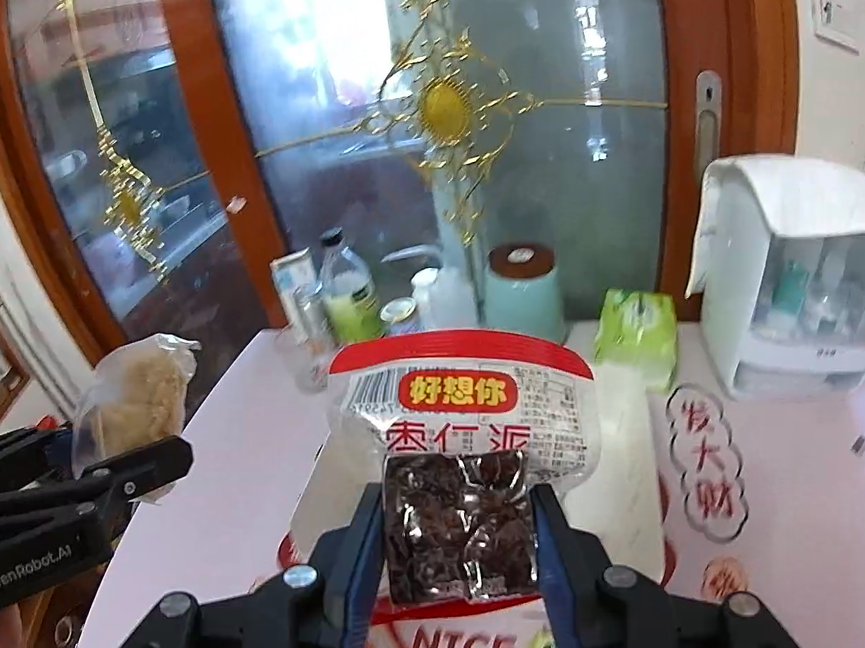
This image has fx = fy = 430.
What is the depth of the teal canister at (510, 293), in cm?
54.9
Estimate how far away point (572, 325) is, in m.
0.62
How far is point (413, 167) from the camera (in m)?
0.54
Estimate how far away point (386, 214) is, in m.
0.59
